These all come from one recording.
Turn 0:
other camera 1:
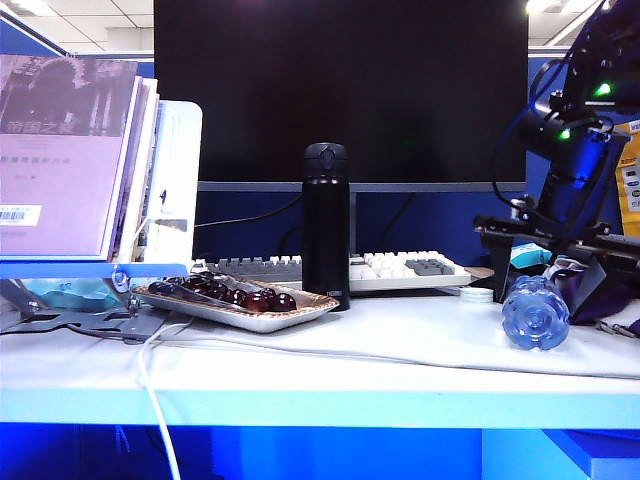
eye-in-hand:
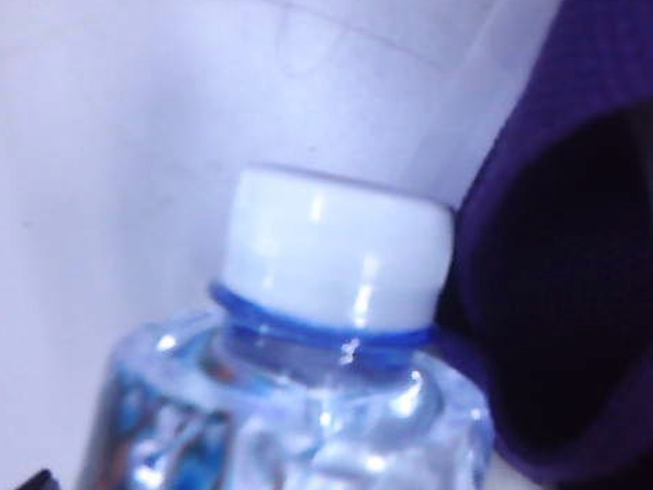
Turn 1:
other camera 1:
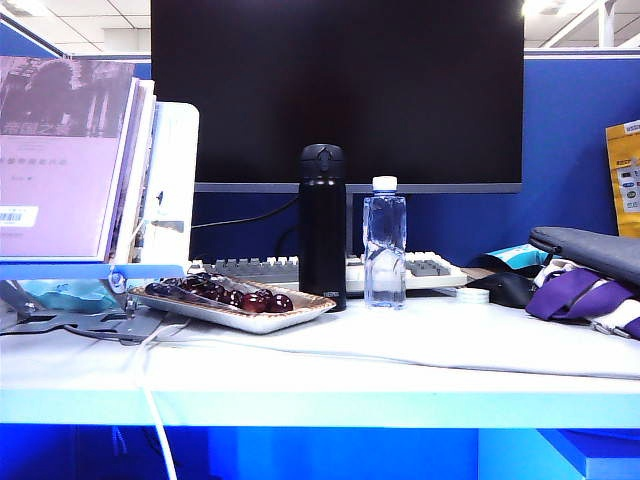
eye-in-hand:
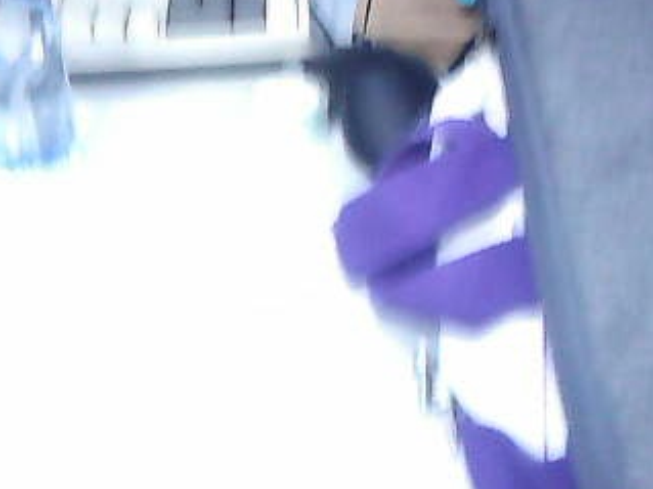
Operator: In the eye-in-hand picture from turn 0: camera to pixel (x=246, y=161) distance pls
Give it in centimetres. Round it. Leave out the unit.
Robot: 13
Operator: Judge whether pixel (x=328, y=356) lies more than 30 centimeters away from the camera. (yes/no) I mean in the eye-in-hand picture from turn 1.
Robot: yes
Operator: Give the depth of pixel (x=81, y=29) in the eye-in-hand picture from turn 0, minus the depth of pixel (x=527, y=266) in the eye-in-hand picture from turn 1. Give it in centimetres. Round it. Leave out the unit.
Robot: -21
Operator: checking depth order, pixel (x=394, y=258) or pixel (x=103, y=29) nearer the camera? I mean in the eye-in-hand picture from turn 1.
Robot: pixel (x=394, y=258)
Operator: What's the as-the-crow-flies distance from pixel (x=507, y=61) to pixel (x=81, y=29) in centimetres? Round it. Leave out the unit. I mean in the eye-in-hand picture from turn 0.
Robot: 9
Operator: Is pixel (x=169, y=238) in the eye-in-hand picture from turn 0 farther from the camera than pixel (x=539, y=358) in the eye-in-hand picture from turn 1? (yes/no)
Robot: no
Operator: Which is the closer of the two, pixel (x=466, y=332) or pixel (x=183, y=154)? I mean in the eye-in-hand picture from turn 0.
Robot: pixel (x=466, y=332)
